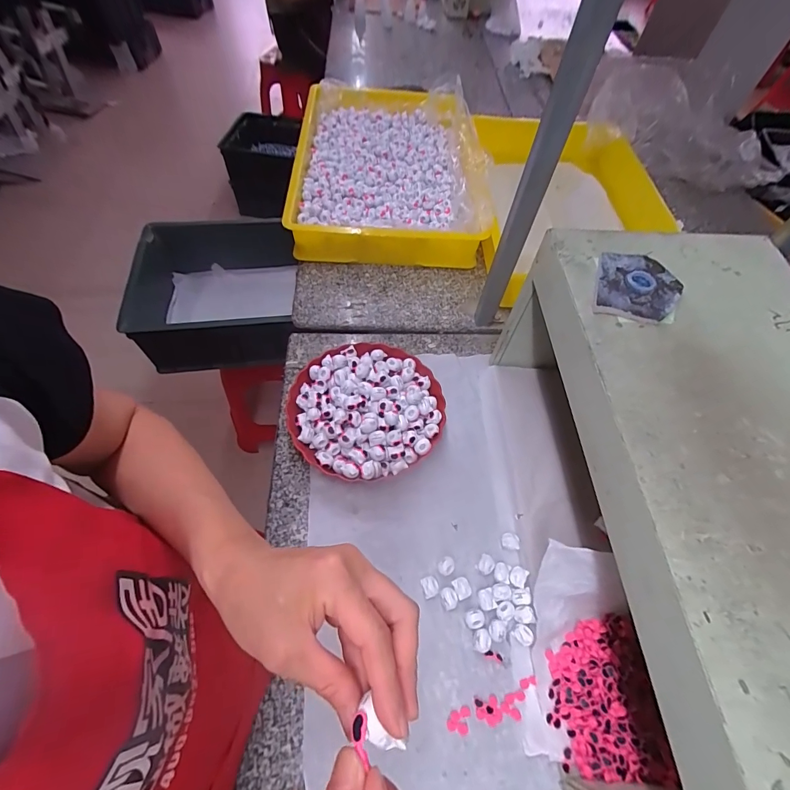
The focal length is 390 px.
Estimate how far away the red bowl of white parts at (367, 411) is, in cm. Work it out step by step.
Edge pixels: (286, 414), (446, 414)
True size ≈ 25.7 cm
Apparent size = 446 - 286 = 160 px
Distance = focal length · true size / apparent size = 390 · 25.7 / 160 = 62.6 cm
